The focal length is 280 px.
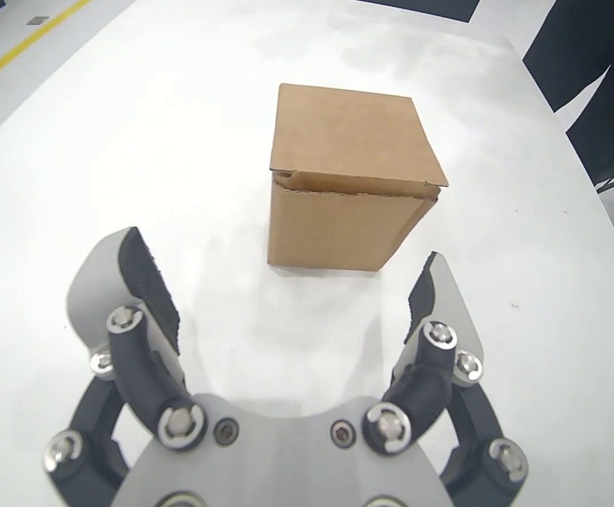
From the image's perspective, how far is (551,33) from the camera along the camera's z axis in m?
0.58

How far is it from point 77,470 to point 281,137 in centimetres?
13.7

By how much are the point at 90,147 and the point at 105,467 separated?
0.854 feet

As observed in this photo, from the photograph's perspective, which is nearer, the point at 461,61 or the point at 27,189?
the point at 27,189

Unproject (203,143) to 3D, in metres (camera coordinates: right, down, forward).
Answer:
(-0.094, -0.100, 0.239)

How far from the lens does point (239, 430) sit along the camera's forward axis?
59 mm

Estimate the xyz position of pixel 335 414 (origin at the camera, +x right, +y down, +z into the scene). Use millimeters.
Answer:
(6, 36, 64)

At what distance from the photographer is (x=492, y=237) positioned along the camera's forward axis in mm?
229

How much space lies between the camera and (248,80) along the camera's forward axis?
292 mm

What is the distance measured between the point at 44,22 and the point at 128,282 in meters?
2.76

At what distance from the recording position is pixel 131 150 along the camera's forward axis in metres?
0.23

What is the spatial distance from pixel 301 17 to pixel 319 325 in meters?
0.44

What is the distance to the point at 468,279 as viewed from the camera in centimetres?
20.8

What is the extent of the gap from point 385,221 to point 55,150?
0.28 metres

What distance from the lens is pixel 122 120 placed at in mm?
241

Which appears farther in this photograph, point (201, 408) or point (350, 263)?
point (350, 263)

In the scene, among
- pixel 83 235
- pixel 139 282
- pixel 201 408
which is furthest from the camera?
pixel 83 235

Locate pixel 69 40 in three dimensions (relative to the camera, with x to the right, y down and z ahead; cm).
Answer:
(-146.4, -131.7, 142.4)

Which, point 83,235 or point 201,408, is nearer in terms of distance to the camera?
point 201,408

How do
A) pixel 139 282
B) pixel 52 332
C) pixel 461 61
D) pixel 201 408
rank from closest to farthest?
pixel 201 408 < pixel 139 282 < pixel 52 332 < pixel 461 61

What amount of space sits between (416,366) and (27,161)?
32.2cm

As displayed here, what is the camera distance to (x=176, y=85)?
27.4cm

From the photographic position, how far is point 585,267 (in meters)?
0.23
